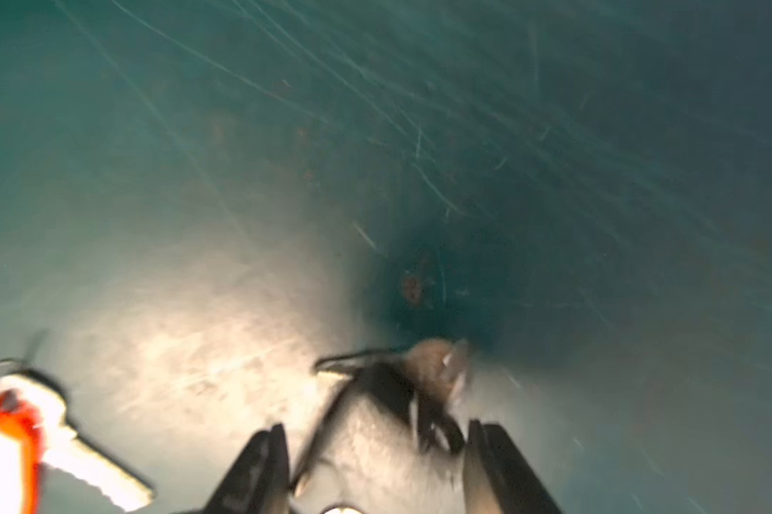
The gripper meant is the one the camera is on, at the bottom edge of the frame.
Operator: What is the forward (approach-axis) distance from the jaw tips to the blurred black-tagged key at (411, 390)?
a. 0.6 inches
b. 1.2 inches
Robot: b
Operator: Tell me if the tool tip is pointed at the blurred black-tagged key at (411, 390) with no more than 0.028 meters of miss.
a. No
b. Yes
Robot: b
